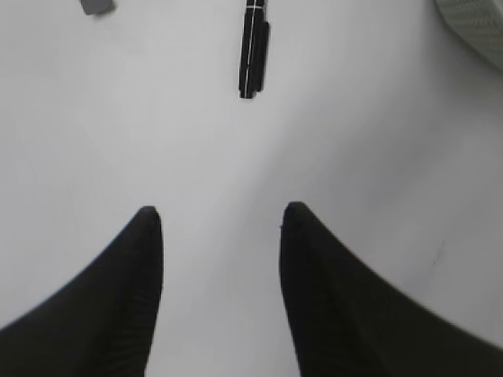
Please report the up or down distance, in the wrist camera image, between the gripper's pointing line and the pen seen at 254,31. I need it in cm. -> up 3.1 centimetres
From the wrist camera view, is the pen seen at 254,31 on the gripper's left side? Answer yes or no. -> no
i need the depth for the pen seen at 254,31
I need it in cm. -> 23.7 centimetres
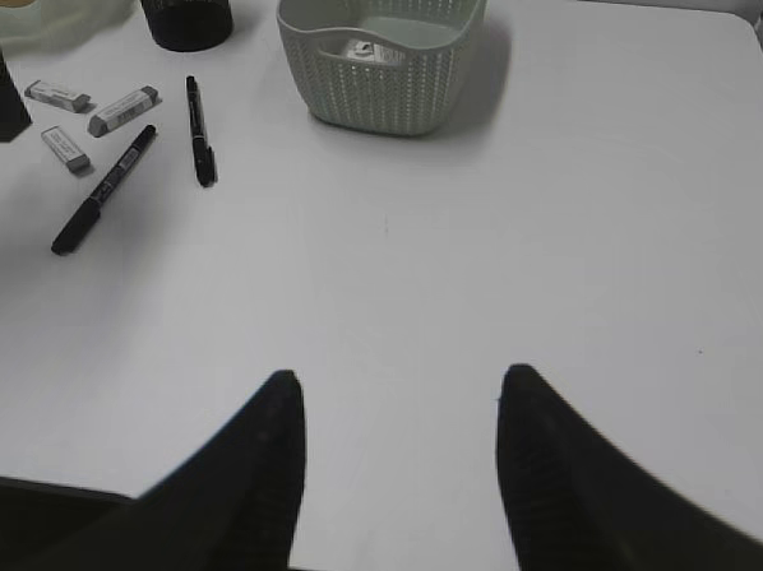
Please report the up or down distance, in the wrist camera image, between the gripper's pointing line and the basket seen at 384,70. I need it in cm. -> up 2.4 centimetres
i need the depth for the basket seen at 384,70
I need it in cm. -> 45.9 centimetres
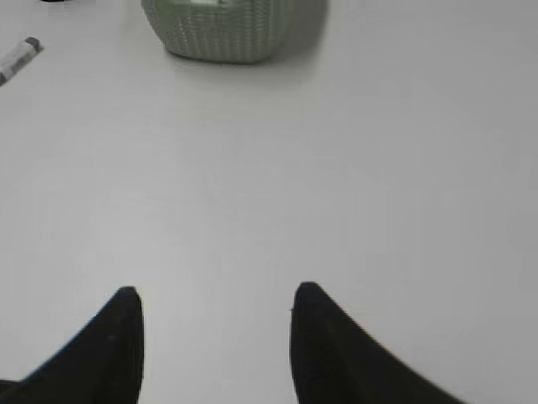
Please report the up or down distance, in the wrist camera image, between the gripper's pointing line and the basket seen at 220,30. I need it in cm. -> up 4.7 centimetres
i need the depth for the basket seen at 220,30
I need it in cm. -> 43.1 centimetres
